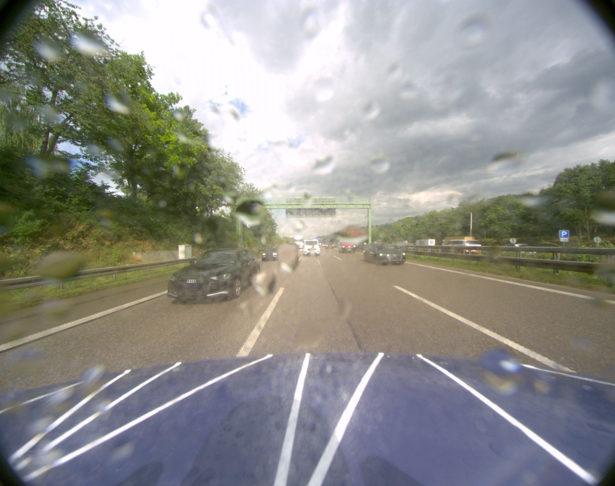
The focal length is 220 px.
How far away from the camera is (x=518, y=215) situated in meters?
54.3

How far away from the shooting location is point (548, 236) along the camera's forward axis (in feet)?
186

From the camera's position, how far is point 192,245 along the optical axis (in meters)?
22.4

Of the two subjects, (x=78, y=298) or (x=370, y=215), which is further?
(x=370, y=215)

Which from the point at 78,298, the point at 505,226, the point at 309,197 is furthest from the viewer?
the point at 505,226

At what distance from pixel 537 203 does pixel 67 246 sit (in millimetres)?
85446

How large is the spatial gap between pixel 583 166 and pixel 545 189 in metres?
10.1

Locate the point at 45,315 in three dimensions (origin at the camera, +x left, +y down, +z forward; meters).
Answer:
(6.84, 1.81, 5.61)

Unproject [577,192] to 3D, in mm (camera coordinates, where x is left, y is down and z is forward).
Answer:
(-56219, -11155, 45162)

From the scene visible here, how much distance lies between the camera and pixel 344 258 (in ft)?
68.8

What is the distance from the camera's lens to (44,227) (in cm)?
1132

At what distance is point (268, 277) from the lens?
35.7 feet

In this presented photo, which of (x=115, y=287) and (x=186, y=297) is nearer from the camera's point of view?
(x=186, y=297)

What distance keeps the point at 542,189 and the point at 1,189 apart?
86264 mm

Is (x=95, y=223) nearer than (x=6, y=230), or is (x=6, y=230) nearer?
(x=6, y=230)

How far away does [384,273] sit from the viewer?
11.2 metres

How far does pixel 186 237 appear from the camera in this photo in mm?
22161

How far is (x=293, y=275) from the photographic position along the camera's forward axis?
36.6 feet

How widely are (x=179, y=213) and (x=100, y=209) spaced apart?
42.0ft

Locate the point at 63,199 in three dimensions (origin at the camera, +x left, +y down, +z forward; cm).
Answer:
(1560, -289, 1373)

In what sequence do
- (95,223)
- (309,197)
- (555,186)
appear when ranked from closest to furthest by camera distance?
1. (95,223)
2. (309,197)
3. (555,186)

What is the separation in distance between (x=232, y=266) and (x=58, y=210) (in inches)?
538

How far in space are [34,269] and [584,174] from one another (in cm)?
7572
